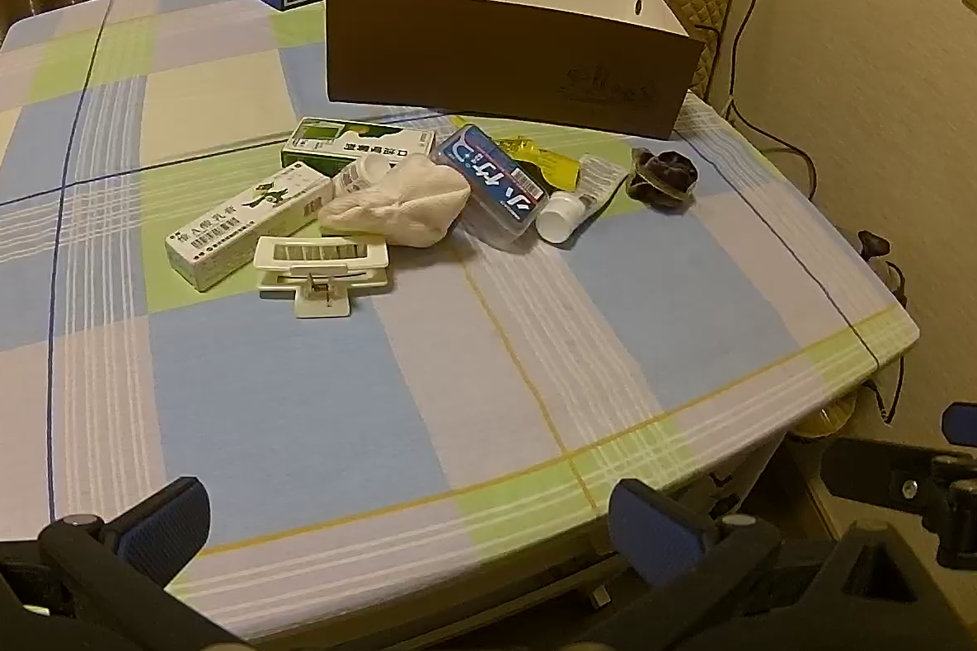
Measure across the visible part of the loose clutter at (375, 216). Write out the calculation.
Physical size ≈ 29.6 cm
Endpoints: (195, 219), (595, 214)
Apparent size = √((595 − 195)² + (219 − 214)²) = 400 px
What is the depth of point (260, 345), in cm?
37.6
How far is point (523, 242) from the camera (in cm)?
44.8
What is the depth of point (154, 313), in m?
0.387
